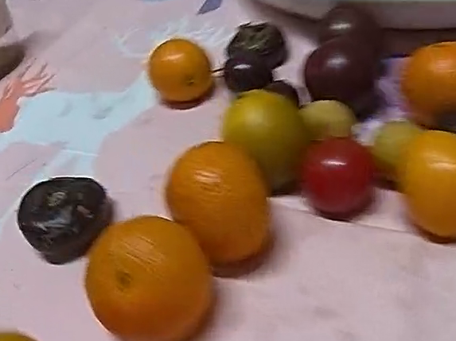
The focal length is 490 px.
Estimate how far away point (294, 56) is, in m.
0.284
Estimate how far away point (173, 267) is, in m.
0.152
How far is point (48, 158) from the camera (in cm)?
27.0
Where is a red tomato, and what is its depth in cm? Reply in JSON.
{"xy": [338, 175], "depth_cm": 17.8}
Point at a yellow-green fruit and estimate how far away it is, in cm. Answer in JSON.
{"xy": [263, 129], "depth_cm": 18.8}
